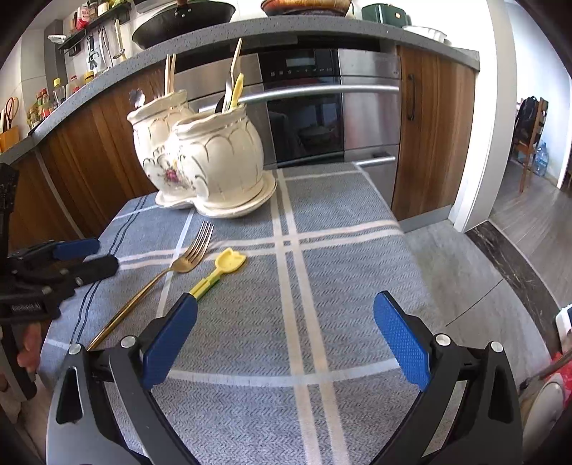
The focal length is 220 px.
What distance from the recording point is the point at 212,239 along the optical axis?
0.742ft

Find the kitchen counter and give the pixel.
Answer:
(321, 30)

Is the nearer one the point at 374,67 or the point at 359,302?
the point at 359,302

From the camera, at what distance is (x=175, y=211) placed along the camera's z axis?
287mm

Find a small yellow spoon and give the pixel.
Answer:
(222,271)

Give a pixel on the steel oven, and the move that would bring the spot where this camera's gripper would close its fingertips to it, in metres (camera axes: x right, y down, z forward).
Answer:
[321,107], offset (0.094, -0.348, 0.340)

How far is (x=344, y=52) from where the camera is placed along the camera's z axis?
38.1 centimetres

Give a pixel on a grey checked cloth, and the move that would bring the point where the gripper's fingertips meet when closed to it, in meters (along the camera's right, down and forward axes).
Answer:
[340,286], offset (0.043, 0.003, 0.033)

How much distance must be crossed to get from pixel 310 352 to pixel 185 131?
0.204 metres

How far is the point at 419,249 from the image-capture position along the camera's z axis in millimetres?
800

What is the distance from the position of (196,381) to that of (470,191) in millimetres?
1102

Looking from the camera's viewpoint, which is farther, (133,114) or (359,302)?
(133,114)

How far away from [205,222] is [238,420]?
212 millimetres

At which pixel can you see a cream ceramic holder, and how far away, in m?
(211,157), 0.183 m

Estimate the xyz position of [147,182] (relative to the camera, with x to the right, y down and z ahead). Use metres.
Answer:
(-0.351, -0.135, 0.479)

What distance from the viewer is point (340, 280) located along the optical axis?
0.167m

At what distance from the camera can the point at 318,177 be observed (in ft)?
0.953

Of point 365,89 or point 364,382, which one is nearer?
point 364,382

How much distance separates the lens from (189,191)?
0.249 metres

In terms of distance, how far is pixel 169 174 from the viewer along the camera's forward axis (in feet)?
0.740

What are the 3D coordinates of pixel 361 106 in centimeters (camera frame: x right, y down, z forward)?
(20.7, -33.7, 48.2)

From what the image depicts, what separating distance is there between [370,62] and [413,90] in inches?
6.74
